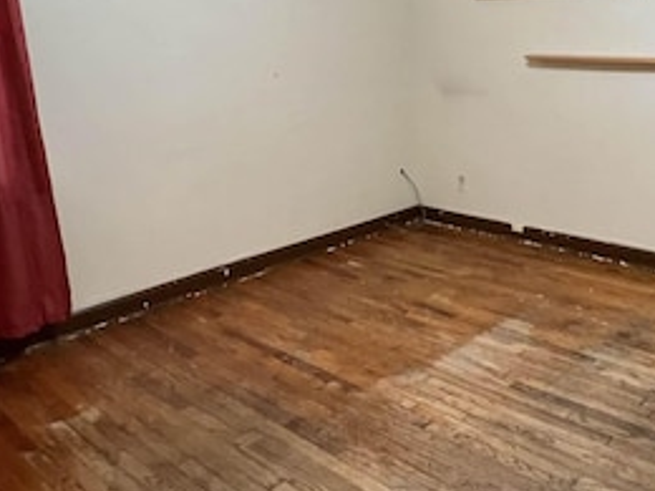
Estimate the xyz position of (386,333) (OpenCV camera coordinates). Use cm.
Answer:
(31, 38, 308)

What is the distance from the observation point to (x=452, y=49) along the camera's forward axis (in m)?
4.11

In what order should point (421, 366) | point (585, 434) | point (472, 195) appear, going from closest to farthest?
1. point (585, 434)
2. point (421, 366)
3. point (472, 195)

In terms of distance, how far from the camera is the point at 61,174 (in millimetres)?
3223

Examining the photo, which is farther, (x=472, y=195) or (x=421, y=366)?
(x=472, y=195)

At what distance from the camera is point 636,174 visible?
129 inches

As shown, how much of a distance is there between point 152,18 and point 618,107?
243 cm

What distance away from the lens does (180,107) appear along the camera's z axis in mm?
3461

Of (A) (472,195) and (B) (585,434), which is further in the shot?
(A) (472,195)

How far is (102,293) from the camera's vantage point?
3.46 meters

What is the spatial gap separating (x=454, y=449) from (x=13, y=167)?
2.07m

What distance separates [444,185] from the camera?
14.7ft

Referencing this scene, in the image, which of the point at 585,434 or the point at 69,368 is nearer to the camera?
the point at 585,434

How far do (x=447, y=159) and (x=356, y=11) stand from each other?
117 cm

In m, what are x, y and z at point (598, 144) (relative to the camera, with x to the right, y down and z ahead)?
(1.56, -0.57, 3.42)

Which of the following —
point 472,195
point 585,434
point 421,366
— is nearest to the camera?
point 585,434

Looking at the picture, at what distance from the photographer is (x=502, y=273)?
359 cm

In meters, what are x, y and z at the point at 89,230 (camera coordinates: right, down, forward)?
(-1.02, -0.11, 3.36)

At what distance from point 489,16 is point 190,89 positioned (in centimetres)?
181

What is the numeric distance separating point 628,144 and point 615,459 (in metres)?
1.89

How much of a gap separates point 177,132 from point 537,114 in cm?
202

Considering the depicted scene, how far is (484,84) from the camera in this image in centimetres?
398

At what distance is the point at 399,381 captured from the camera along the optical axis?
267 centimetres
